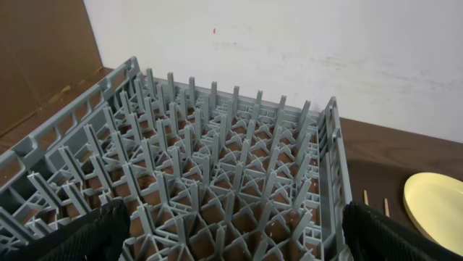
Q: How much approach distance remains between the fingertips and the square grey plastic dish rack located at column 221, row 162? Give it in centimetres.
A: Approximately 31.1 centimetres.
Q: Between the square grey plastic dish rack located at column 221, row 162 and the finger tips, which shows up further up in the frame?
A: The square grey plastic dish rack located at column 221, row 162.
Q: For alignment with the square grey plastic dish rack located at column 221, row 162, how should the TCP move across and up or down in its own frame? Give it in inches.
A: Left by 0.9 inches; down by 7.2 inches.
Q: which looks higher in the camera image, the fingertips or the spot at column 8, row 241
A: The fingertips.
